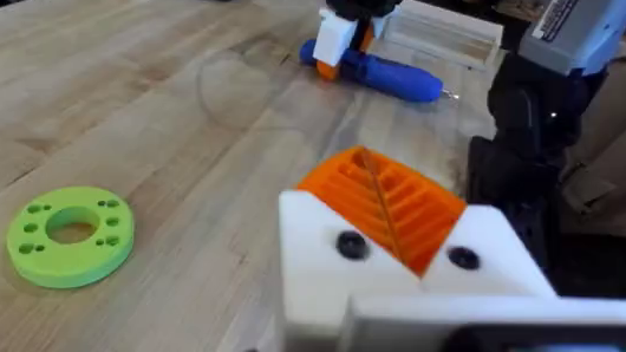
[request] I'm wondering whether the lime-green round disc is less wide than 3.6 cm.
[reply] no
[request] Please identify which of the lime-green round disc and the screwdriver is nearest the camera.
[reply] the lime-green round disc
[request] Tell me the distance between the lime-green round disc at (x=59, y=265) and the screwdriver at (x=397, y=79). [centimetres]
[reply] 46.3 cm
